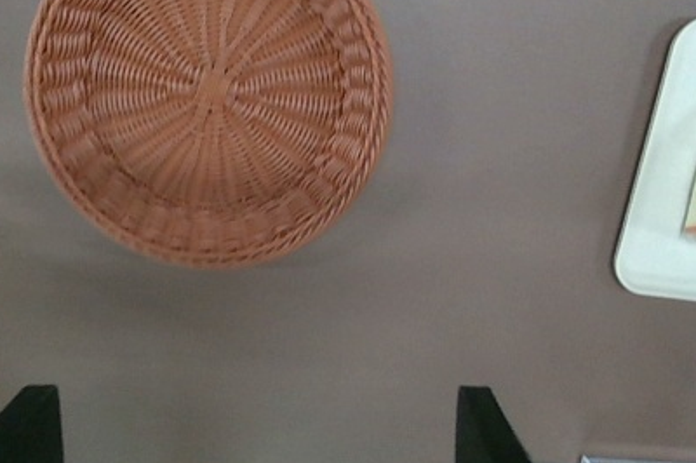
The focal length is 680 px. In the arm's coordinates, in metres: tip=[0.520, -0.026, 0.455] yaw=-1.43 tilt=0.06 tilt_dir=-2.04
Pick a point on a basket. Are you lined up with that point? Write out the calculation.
Basket: pixel (207, 75)
Going straight down, the gripper lands at: (273, 142)
Offset right in the picture ≈ -0.055 m
Offset up in the picture ≈ 0.058 m
Picture right, in the arm's axes = (cos(yaw), sin(yaw)) = (cos(-1.43), sin(-1.43)) = (0.140, -0.990)
Picture up, in the arm's axes = (-sin(yaw), cos(yaw)) = (0.990, 0.140)
Move = offset right * picture right + offset up * picture up = -0.055 * (0.140, -0.990) + 0.058 * (0.990, 0.140) = (0.050, 0.063) m
Target = tip + move = (0.520, -0.026) + (0.050, 0.063) = (0.570, 0.037) m
Length of the move = sqrt(0.050^2 + 0.063^2) = 0.080 m
Lined up (within 0.02 m)? 0.080 >= 0.02, so no
